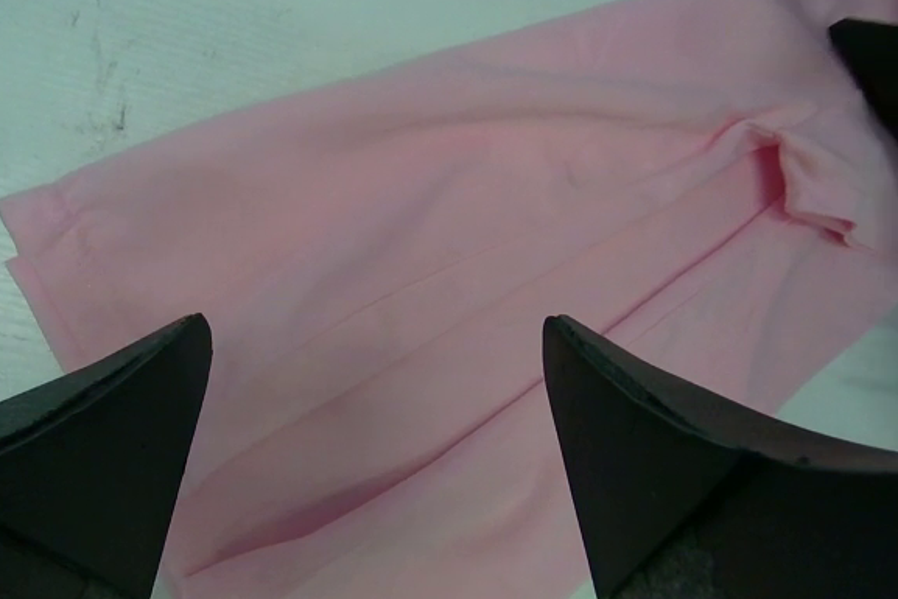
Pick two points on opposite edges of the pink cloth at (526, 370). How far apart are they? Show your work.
True size ≈ 25.2 cm
Edges: (435, 54), (585, 574)
Size in the image = sqrt((585 - 435)^2 + (574 - 54)^2) = 541 px
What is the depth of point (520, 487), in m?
0.275
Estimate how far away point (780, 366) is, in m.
0.340
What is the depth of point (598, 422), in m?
0.110
